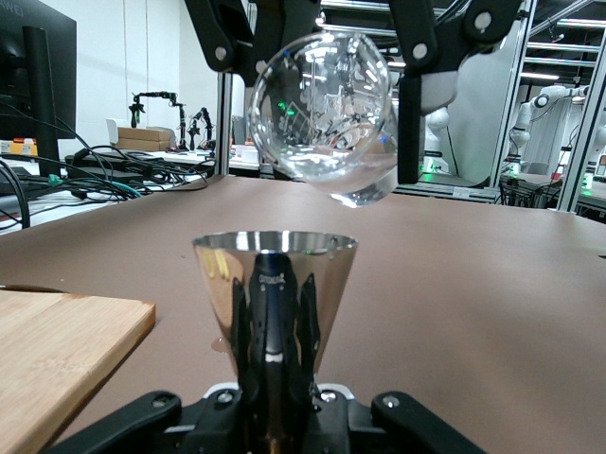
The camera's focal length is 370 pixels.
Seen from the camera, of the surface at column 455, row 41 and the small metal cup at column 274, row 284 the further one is the surface at column 455, row 41.
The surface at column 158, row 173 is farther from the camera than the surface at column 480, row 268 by 0.539 metres.
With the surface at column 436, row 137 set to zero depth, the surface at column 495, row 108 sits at -0.477 metres.
